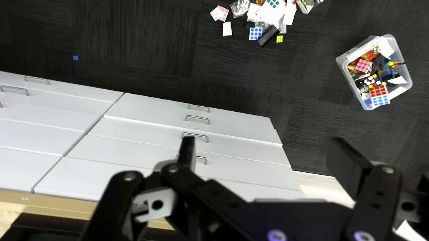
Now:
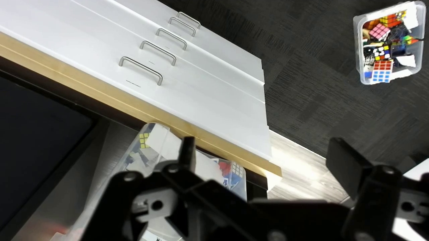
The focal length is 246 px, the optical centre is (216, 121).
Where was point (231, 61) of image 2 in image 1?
[247, 133]
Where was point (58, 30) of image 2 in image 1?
hidden
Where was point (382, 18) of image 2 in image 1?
[361, 55]
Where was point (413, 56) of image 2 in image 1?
[401, 76]
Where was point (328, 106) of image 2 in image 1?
[343, 134]
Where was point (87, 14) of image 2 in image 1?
[127, 147]
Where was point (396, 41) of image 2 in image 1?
[381, 68]
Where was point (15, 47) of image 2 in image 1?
hidden
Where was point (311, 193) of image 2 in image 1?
hidden
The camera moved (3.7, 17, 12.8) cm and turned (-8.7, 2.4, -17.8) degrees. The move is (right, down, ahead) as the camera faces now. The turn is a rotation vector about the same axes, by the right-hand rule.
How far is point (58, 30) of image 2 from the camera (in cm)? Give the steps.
Same point in image 1: hidden, so can't triangulate
Depth by eye ~ 59.1 cm
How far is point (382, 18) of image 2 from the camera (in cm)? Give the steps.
Same point in image 1: (361, 55)
Lens distortion: small
Without the rotation = (361, 55) rotated by (8.7, -2.4, 17.8) degrees = (372, 64)
Disparity in y = 64 - 18 = 46 px
Pixels from centre = 64 - 121 = -57 px
Depth = (focal length * move down - pixels from centre * move ahead) / disparity = (246 * 17 - (-57) * 12.8) / 46 = (4182 - (-729.6)) / 46 = 4911.6 / 46 = 106.8 cm
